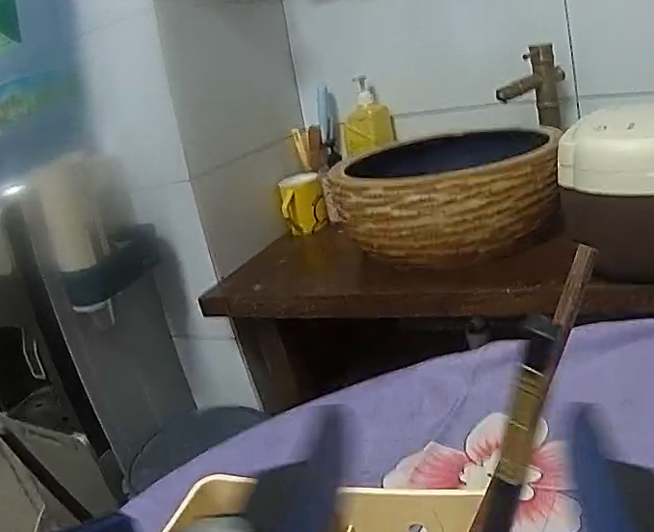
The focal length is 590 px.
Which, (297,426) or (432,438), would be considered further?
(297,426)

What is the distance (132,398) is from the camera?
1.058m

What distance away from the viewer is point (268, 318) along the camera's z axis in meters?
0.973

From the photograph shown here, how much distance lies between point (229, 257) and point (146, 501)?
2.062ft

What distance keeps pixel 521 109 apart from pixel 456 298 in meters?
0.513

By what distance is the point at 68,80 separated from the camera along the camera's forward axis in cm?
97.0

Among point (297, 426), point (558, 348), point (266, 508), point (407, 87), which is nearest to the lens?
point (266, 508)

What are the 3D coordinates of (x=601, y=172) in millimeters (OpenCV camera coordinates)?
(306, -108, 611)

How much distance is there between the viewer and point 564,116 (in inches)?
41.35

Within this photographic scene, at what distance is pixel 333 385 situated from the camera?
112.5cm

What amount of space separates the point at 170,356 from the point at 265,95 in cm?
55.3

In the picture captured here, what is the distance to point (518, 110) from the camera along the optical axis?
3.568 ft

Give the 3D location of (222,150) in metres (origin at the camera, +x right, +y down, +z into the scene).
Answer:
(-0.196, -0.208, 1.067)

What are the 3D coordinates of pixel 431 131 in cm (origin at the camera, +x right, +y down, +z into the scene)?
(20.9, -27.8, 118.8)

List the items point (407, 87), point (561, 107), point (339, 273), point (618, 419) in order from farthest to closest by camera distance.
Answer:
point (407, 87) → point (561, 107) → point (339, 273) → point (618, 419)

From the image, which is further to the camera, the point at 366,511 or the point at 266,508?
the point at 366,511

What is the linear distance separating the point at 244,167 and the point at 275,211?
125 millimetres

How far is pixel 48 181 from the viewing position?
0.835 m

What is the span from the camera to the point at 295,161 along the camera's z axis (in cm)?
127.1

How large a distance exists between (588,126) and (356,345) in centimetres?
69.5

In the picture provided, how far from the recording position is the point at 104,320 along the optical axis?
951 mm

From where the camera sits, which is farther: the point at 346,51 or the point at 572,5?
the point at 346,51

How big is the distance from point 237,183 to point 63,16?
1.539ft
